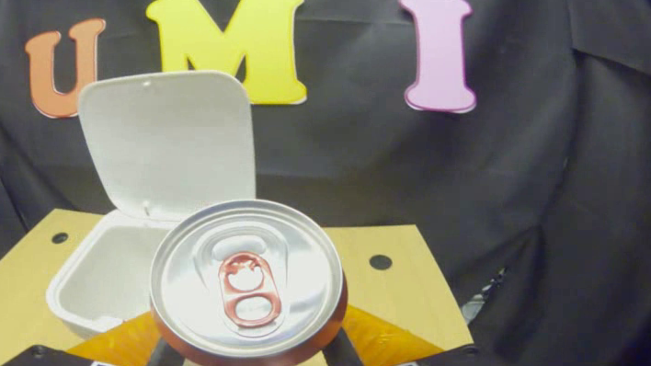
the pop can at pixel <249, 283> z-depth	8.5 centimetres.
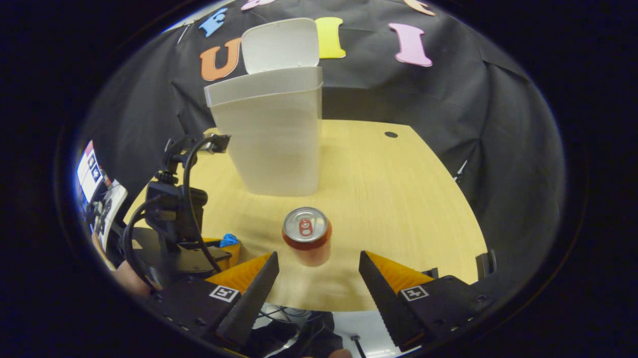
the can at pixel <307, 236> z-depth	18.8 centimetres.
